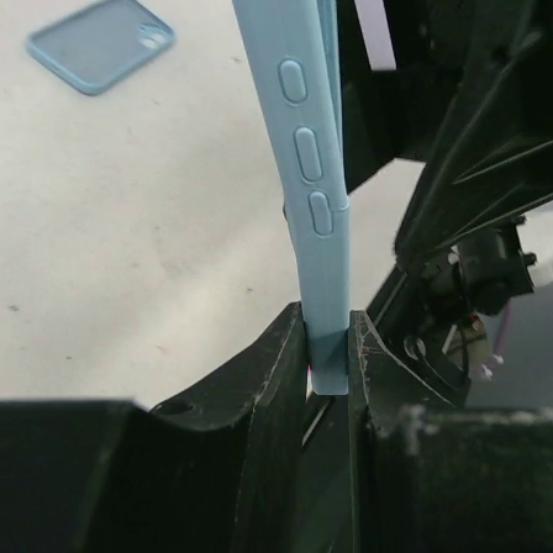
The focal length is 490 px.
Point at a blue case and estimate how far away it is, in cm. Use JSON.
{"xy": [104, 41], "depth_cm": 49.3}
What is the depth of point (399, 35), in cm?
23.4
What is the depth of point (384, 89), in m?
0.249
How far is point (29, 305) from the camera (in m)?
0.353
